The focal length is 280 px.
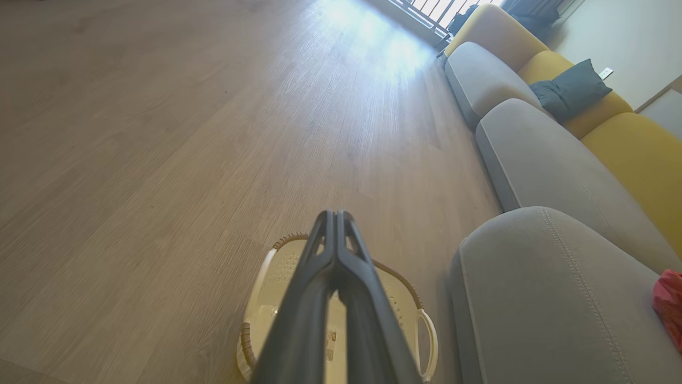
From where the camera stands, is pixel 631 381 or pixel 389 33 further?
pixel 389 33

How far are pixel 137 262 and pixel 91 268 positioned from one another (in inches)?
2.46

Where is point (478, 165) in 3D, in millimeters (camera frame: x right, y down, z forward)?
(735, -144, 1474)

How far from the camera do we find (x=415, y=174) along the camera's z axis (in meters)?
1.096

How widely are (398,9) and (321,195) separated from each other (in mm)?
2936

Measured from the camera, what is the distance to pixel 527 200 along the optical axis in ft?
3.624

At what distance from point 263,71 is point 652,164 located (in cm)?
174.4

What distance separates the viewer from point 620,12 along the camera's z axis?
190.4cm

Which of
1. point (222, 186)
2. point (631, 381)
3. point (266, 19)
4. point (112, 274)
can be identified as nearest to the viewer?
point (631, 381)

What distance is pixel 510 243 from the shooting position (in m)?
0.593

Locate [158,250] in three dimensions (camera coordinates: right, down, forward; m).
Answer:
(-0.328, 0.105, 0.496)

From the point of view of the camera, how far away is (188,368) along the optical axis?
1.345 ft

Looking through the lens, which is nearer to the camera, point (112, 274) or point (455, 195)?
point (112, 274)

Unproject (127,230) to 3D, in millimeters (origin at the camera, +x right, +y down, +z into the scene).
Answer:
(-382, 69, 491)

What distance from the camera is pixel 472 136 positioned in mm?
1725

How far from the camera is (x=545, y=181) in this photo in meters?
1.074

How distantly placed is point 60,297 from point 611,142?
2137mm

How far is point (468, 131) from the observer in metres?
1.737

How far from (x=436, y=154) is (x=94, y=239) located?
1.244m

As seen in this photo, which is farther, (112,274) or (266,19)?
(266,19)

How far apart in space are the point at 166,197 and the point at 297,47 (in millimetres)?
1046

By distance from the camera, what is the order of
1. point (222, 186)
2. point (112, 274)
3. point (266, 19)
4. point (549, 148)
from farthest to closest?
point (266, 19), point (549, 148), point (222, 186), point (112, 274)

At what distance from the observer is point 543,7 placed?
2.625 metres
